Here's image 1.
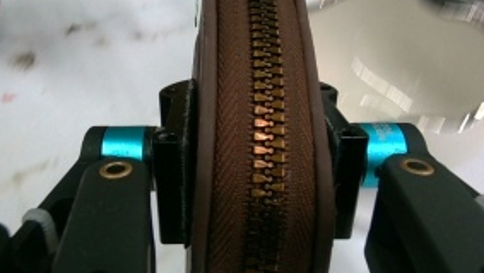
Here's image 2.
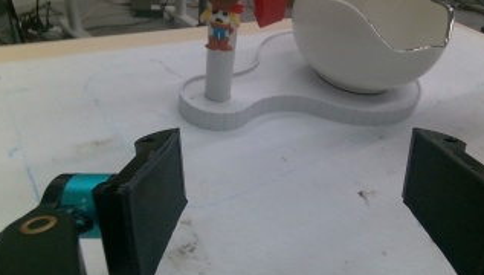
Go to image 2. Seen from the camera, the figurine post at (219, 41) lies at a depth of 20 cm.
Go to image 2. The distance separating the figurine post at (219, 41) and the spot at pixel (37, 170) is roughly 13 cm.
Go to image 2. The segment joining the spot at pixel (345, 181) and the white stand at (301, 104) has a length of 8 cm.
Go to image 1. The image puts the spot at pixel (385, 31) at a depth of 25 cm.
